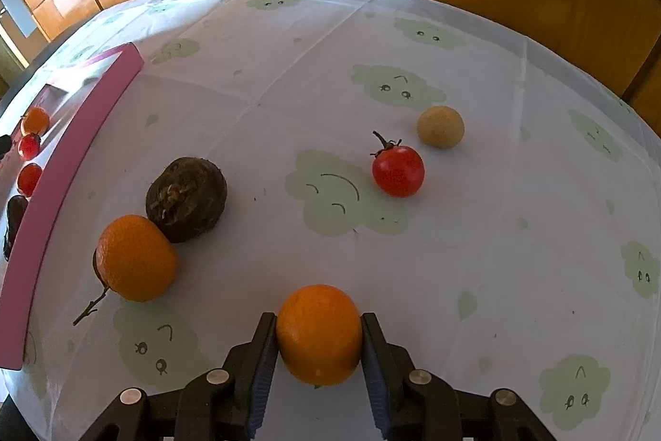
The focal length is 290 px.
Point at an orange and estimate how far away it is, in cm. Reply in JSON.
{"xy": [319, 335], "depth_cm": 9.8}
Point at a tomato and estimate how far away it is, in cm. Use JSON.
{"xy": [398, 170], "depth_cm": 13.2}
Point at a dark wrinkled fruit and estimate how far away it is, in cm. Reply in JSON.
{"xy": [187, 205], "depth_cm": 12.7}
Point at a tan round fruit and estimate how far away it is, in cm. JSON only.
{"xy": [440, 126], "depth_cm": 14.1}
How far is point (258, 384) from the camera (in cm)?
7.8
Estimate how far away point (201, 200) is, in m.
0.13
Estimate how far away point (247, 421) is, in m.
0.07
